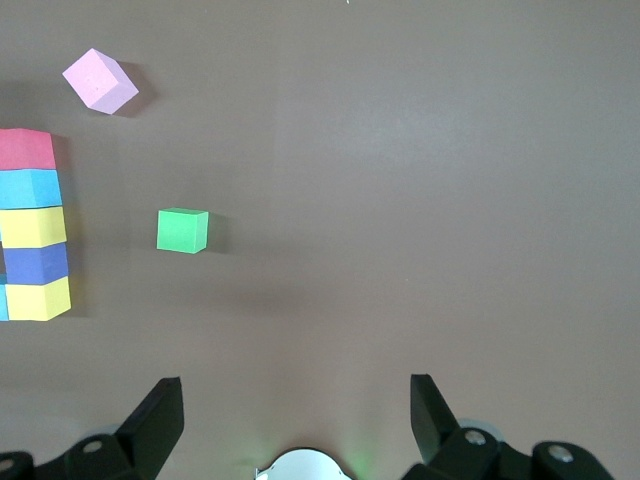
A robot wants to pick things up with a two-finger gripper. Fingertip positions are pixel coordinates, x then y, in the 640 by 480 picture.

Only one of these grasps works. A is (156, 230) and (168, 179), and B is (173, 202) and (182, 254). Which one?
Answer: B

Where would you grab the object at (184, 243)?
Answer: [[172, 252], [196, 205]]

